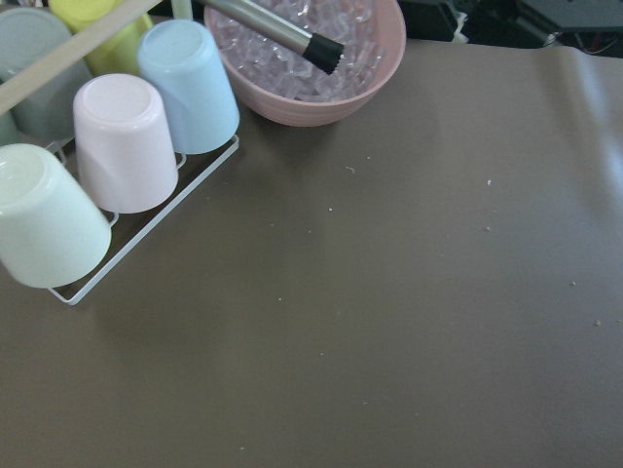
Find out if pixel [132, 248] is farther than 28cm from the camera
[1] No
[2] Yes
Answer: 2
Please report the distance between the lens and pixel [466, 176].
[1] 52.2cm
[2] 26.5cm
Answer: 1
How much further from the lens than pixel [215, 59] is pixel [417, 275]?
[1] 7.7cm
[2] 13.5cm
Answer: 2
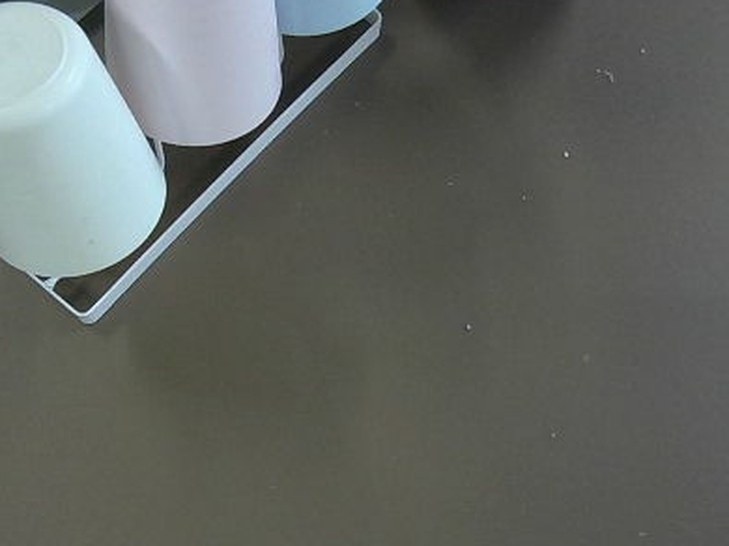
Find out if pixel [606, 193] is farther than 110cm from the camera
[1] Yes
[2] No
Answer: 2
Please report the distance between the lens and pixel [253, 159].
[1] 45.4cm
[2] 25.9cm
Answer: 1
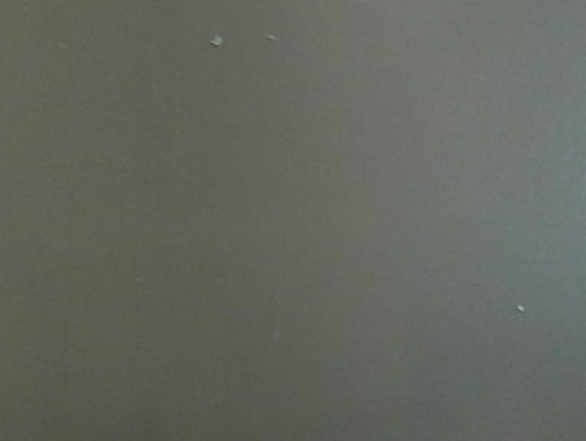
Find out if pixel [581, 204] is farther than 48cm from the camera
[1] No
[2] Yes
Answer: 1
Please report the distance between the lens and pixel [379, 410].
[1] 3.1cm
[2] 28.7cm
[3] 13.6cm
[4] 6.5cm
Answer: 2
